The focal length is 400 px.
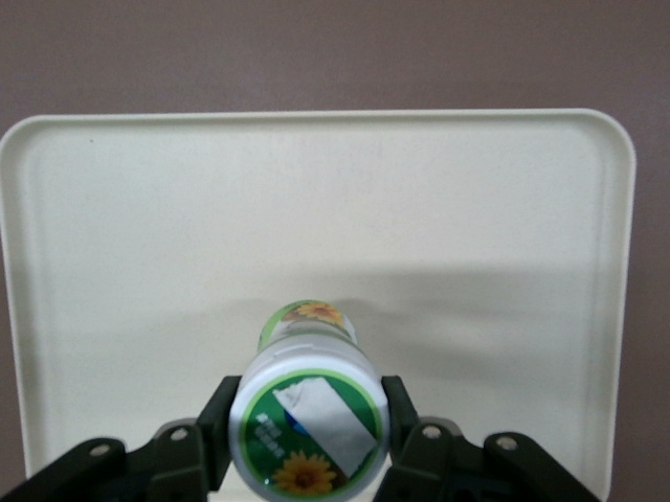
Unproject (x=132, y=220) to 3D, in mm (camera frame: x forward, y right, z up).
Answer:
(259, -134, 20)

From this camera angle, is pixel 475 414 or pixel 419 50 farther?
pixel 475 414

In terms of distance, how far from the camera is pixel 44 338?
0.876ft

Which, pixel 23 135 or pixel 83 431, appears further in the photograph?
pixel 83 431

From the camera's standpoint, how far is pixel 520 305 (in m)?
0.26

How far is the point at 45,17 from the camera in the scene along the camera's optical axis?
0.812 feet

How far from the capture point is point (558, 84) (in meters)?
0.24

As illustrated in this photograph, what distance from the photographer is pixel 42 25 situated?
0.814 ft

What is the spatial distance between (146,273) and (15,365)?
0.345ft

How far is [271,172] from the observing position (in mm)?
253

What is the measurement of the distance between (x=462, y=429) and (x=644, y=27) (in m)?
0.27

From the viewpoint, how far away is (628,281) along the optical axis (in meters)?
0.26

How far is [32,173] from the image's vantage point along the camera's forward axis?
25.6 centimetres

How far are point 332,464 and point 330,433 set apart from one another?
0.01 meters

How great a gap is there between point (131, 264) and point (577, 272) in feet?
0.94

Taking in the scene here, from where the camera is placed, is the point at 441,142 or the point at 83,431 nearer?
the point at 441,142

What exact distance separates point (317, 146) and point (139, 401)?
208mm

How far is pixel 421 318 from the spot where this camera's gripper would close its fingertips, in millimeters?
123

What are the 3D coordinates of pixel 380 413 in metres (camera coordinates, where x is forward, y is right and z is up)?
(0.130, 0.013, -0.052)

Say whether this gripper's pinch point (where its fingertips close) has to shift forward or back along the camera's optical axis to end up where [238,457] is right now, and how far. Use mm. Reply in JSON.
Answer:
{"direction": "back", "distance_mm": 26}

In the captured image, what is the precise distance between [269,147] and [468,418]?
219mm

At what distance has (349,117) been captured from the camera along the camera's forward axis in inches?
9.74

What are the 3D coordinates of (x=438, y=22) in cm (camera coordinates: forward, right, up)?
(24.1, 5.9, 13.9)

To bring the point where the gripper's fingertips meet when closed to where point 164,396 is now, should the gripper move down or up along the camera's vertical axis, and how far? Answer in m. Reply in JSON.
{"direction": "down", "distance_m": 0.045}

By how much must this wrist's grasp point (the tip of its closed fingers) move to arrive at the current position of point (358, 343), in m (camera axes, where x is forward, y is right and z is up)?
(0.109, 0.022, -0.007)
